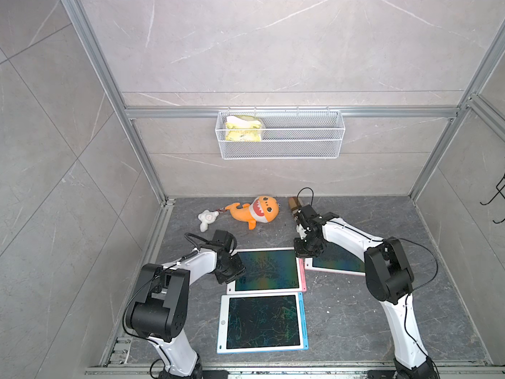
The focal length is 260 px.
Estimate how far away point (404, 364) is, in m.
0.646
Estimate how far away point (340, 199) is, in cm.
122.1
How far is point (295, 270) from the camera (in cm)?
98.6
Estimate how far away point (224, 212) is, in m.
1.168
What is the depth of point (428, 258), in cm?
102.4
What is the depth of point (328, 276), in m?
0.971
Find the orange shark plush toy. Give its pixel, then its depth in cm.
(262, 209), 107.1 cm
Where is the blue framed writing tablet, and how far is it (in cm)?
(251, 322), 86.0 cm
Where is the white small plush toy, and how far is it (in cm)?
(206, 218), 110.0 cm
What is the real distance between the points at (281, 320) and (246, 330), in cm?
12.0
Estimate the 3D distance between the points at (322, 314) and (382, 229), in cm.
46.9
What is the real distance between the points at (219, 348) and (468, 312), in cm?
87.4
